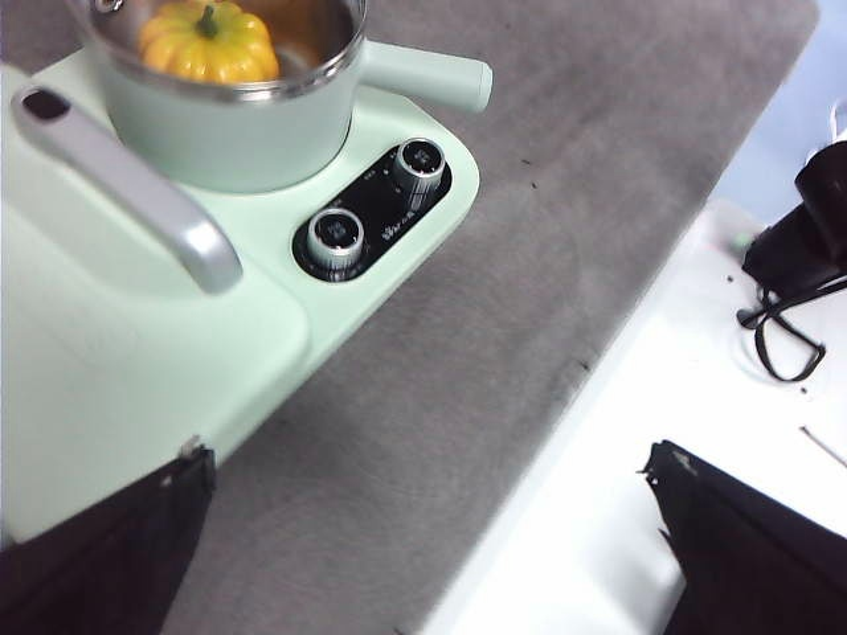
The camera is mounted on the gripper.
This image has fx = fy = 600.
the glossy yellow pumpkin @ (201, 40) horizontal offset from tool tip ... left: 13.5 centimetres
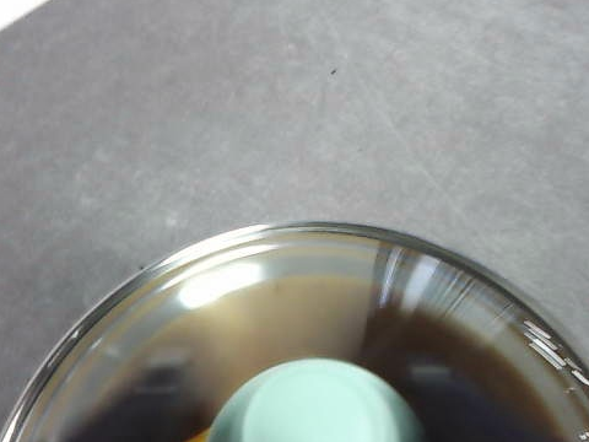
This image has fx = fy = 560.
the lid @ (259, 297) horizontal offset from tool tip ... left: 1.3 centimetres
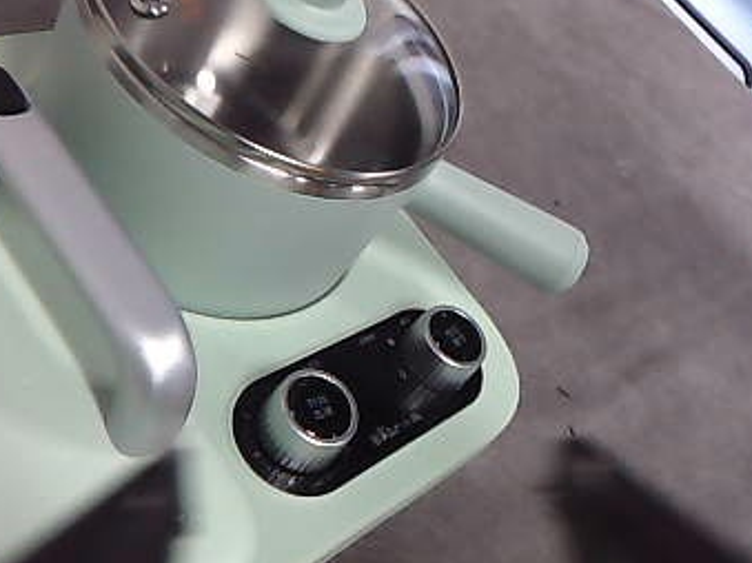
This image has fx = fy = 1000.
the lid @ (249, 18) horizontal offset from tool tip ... left: 4.7 centimetres
